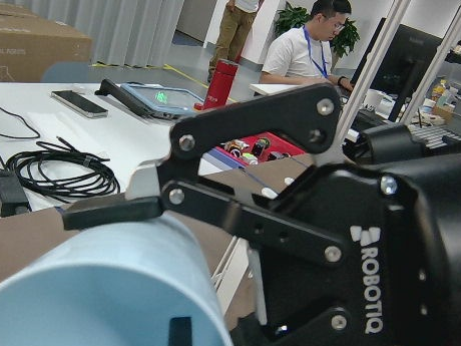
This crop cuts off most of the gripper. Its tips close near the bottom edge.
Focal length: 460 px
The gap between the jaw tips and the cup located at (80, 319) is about 0.06 meters.
